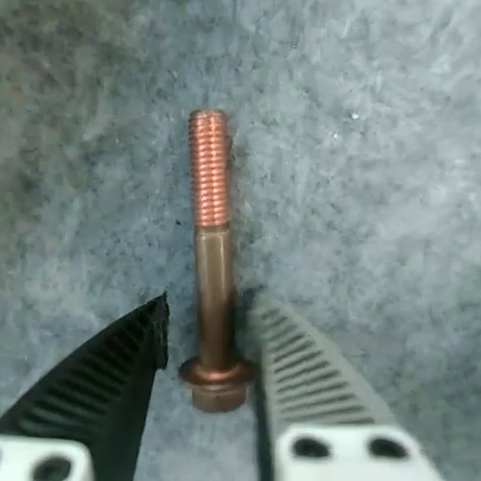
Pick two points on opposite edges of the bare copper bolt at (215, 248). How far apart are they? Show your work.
True size ≈ 7.5 cm
Opposite edges: (215, 110), (215, 411)
Size in the image = 411 − 110 = 301 px
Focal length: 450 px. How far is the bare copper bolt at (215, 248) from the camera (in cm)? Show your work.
Distance = focal length × true size / size in the image = 450 × 7.5 / 301 = 11.2 cm
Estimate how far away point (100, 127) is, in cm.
11.9
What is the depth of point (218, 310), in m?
0.114
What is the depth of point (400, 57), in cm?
10.7
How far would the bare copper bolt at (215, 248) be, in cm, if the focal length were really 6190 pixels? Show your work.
Distance = focal length × true size / size in the image = 6190 × 7.5 / 301 = 154.2 cm
